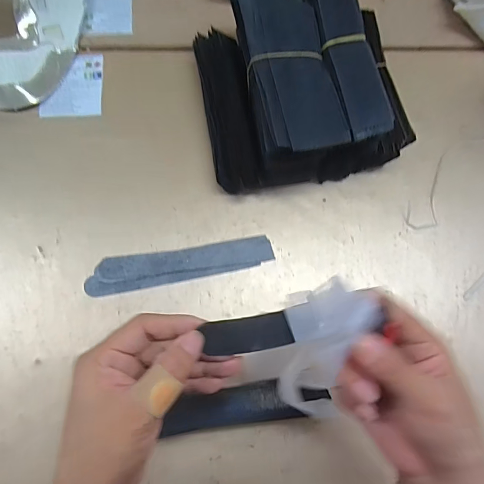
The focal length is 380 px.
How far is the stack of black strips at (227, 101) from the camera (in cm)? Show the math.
Edges: (213, 28), (242, 192)
Physical size: about 18.6 cm
Size in the image = sqrt((242 - 213)^2 + (192 - 28)^2) = 167 px
Distance from the camera = focal length * physical size / size in the image = 380 * 18.6 / 167 = 42.3 cm
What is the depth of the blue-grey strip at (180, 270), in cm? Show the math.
Edges: (85, 280), (271, 248)
Physical size: about 19.5 cm
Size in the image = sqrt((271 - 85)^2 + (280 - 248)^2) = 189 px
Distance from the camera = focal length * physical size / size in the image = 380 * 19.5 / 189 = 39.2 cm
